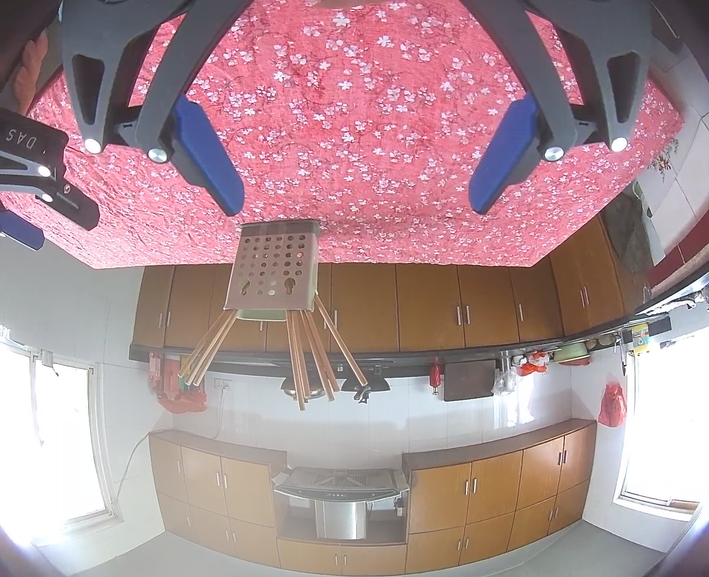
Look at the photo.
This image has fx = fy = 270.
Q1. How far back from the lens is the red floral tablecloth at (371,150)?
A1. 0.26 m.

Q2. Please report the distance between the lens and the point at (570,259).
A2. 1.26 m.

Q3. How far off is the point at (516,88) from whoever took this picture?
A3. 0.16 m.

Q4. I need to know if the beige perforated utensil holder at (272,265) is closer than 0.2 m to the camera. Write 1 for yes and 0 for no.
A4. 0

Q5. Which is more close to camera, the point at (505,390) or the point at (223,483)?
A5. The point at (223,483).

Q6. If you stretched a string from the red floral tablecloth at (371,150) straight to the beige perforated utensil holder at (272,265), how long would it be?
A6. 0.20 m.

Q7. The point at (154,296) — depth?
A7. 1.53 m.

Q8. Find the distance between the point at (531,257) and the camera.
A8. 0.48 m.

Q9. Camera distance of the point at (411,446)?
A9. 1.69 m.

